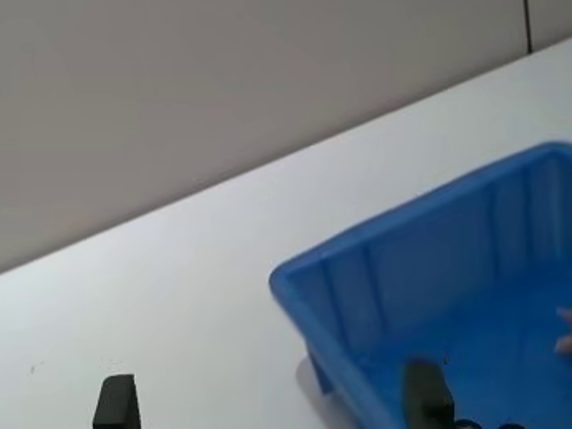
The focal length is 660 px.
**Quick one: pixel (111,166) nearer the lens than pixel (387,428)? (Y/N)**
N.

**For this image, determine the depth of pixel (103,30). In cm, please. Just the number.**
45.8

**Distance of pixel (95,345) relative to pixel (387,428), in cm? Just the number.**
22.5

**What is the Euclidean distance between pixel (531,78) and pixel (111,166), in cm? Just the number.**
36.8

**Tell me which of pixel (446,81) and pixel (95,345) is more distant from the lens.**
pixel (446,81)

